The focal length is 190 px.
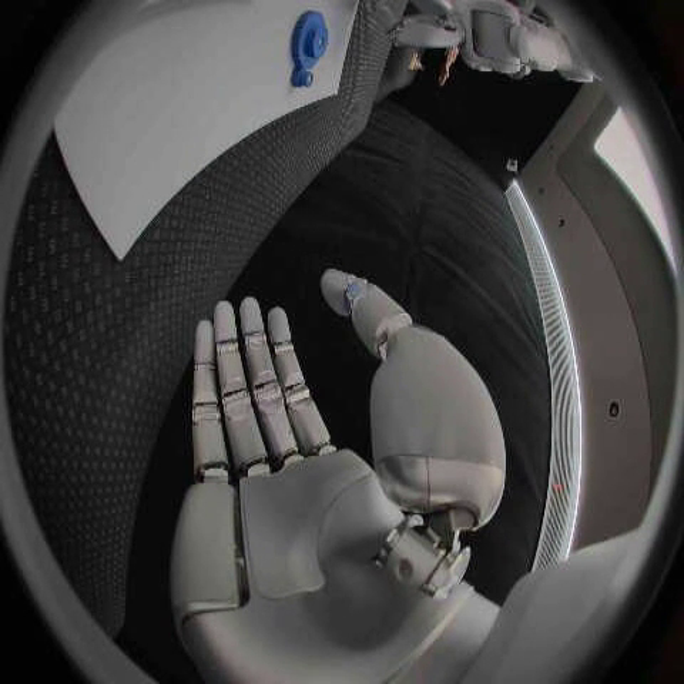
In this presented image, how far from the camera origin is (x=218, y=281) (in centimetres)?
21.3

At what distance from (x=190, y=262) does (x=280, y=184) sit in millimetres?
168

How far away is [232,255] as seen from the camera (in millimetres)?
222

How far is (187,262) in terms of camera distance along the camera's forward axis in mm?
146

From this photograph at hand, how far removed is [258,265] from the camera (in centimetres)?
28.0

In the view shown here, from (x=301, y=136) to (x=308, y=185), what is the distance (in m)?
0.123

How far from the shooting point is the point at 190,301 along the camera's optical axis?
0.565ft

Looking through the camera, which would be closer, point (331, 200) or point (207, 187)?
point (207, 187)

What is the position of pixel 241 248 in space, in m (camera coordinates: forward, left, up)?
(0.234, 0.132, 0.102)

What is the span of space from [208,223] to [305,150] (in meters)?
0.203

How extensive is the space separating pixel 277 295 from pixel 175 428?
0.688ft

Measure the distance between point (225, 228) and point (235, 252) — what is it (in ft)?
0.145

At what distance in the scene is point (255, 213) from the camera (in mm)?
226

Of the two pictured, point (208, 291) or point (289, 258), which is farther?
point (289, 258)

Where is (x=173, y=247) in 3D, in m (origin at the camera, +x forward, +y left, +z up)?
(0.120, 0.140, 0.064)

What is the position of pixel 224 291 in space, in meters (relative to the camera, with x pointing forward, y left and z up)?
(0.236, 0.156, 0.055)

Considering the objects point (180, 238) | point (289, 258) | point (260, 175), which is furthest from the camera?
point (289, 258)

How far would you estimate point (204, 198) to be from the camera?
131mm

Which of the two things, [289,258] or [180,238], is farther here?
[289,258]

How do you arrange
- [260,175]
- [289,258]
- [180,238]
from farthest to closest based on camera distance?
[289,258], [260,175], [180,238]

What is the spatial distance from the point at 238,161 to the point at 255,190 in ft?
0.175

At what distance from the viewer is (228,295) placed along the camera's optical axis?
253 millimetres

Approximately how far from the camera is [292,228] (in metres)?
0.309
